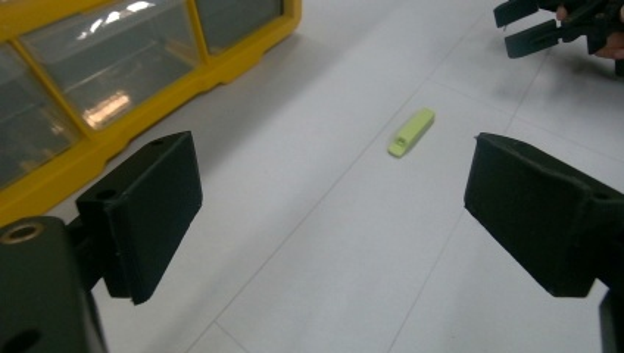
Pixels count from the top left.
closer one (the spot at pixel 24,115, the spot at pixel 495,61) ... The spot at pixel 24,115.
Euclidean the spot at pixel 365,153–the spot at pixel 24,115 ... 9.5 inches.
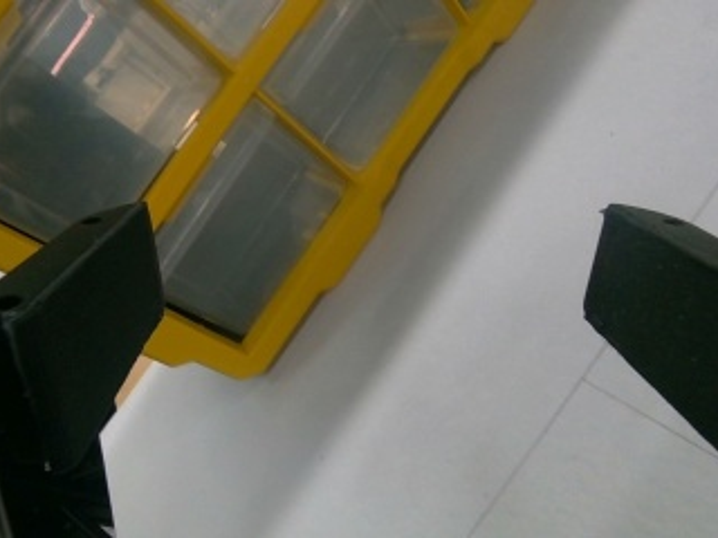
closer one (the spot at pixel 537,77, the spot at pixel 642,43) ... The spot at pixel 642,43.
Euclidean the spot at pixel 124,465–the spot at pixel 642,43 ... 16.6 inches.
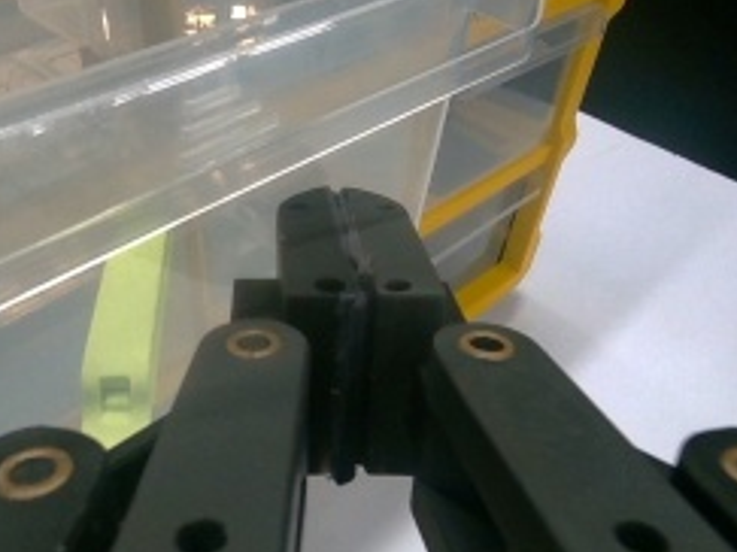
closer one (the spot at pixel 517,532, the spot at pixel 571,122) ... The spot at pixel 517,532.
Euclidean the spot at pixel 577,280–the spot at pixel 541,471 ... 18.0 inches.
